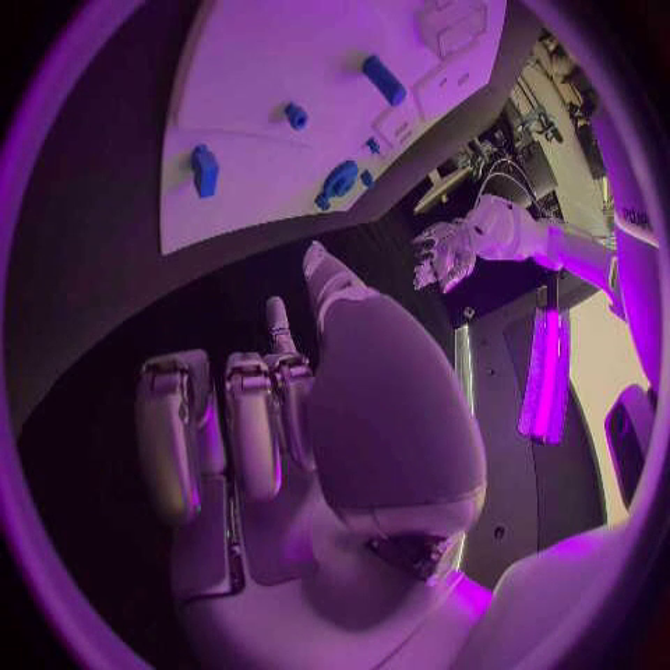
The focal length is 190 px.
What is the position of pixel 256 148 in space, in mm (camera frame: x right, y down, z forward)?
(-61, -124, 120)

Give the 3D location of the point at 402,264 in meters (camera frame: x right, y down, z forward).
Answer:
(0.721, -0.560, 1.737)

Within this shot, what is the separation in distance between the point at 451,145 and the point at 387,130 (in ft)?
1.334

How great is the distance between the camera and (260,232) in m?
0.270

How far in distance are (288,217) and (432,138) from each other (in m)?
0.352

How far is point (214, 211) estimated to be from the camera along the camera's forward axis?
149mm

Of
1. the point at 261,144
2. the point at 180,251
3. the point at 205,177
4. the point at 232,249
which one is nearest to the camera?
the point at 205,177

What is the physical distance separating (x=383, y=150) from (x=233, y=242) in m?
0.267

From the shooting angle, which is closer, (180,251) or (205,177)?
(205,177)

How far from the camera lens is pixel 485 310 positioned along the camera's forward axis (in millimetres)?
2203

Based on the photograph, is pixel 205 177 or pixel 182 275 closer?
pixel 205 177

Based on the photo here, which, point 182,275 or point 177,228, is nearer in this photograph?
point 177,228

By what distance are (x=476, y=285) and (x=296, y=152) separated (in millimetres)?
2992

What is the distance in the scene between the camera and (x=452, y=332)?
2467 millimetres

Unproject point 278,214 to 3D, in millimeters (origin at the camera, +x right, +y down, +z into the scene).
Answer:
(-74, -138, 242)

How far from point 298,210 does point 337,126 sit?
13.5 cm

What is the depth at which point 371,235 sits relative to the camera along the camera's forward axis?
4.720ft

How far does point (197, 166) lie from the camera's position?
0.282ft

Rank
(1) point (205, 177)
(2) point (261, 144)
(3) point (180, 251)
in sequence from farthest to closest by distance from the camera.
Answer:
(3) point (180, 251), (2) point (261, 144), (1) point (205, 177)

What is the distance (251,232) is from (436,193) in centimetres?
170.6

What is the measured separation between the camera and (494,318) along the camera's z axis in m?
2.000

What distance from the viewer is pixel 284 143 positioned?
13.3 centimetres

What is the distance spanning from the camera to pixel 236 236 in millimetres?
233
